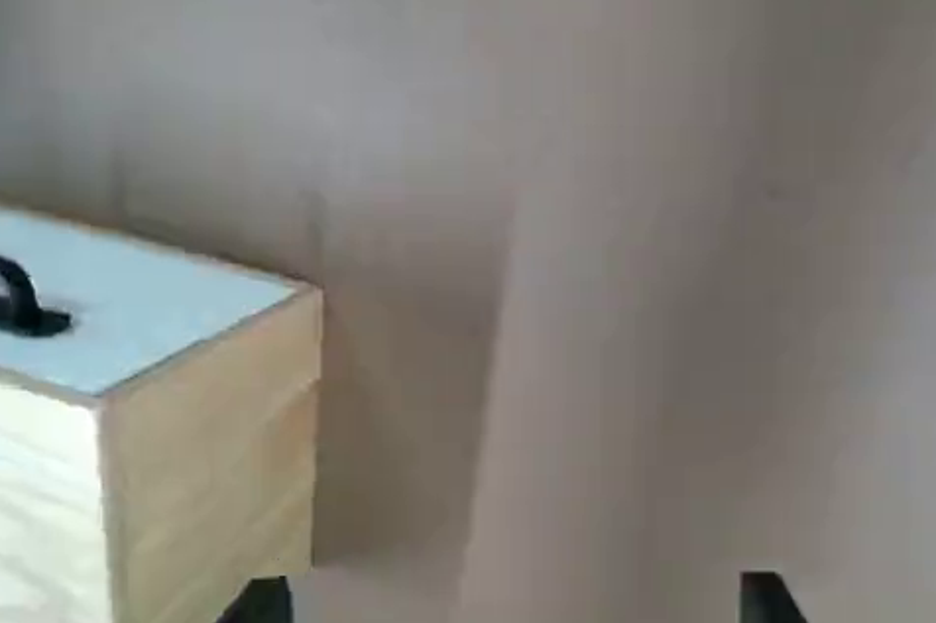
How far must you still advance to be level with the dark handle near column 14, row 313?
26.7 cm ahead.
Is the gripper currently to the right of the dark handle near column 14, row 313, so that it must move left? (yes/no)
yes
